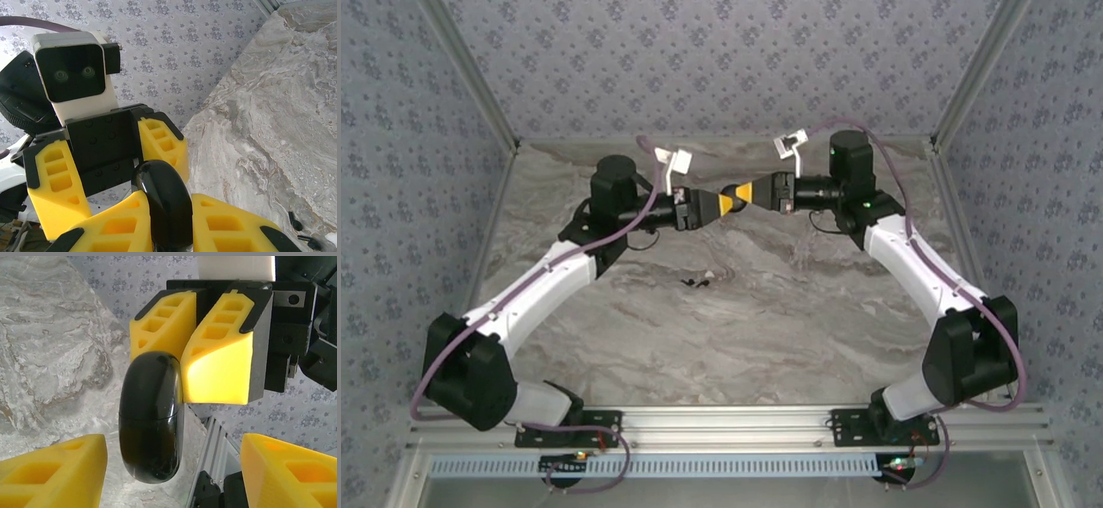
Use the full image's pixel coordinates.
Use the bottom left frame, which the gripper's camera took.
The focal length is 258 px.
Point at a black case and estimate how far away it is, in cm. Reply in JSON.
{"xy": [150, 417], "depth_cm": 7.8}
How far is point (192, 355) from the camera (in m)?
0.10
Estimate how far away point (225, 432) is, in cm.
80.4
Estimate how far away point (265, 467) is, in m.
0.07
